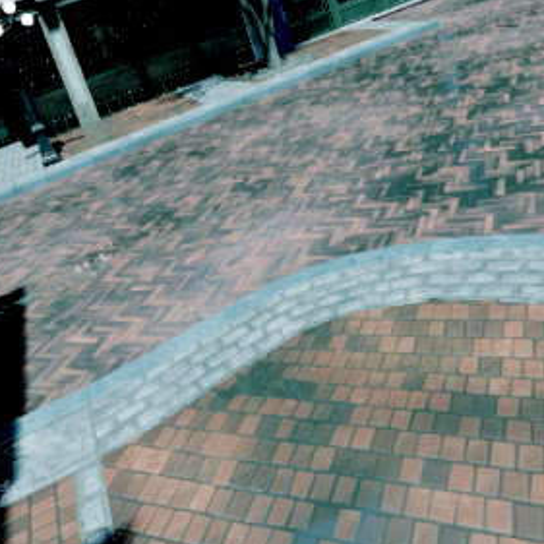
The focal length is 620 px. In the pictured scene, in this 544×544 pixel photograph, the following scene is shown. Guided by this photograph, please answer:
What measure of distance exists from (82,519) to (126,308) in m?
2.68

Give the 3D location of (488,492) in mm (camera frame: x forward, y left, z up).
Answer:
(3515, -1041, -1030)

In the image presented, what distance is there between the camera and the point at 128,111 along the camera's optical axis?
50.4 feet

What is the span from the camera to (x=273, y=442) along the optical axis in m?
4.20

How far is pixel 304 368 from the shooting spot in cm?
484

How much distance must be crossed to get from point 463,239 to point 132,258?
3.81 meters

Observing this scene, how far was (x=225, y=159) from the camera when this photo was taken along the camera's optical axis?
9814 millimetres

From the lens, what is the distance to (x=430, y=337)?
189 inches

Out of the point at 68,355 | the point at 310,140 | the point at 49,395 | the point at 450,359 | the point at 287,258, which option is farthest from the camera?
the point at 310,140

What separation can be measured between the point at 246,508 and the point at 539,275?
9.08 ft

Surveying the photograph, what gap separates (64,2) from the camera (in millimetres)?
13783

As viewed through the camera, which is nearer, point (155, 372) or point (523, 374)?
point (523, 374)

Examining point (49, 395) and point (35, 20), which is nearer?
point (49, 395)

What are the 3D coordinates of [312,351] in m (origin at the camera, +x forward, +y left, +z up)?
(5.01, -0.28, -0.55)

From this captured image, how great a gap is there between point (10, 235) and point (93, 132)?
5.38 metres

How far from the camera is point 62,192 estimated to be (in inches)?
429

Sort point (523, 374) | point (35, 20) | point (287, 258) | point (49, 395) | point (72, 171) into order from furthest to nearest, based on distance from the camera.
point (35, 20)
point (72, 171)
point (287, 258)
point (49, 395)
point (523, 374)

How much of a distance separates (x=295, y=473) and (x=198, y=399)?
1083 millimetres

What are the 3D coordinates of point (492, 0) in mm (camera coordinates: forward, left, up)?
(14567, -5328, 6571)

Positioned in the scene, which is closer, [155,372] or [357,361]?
[357,361]

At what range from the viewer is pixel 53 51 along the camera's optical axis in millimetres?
14167

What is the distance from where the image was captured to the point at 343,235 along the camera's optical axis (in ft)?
21.4

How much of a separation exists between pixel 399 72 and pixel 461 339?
312 inches
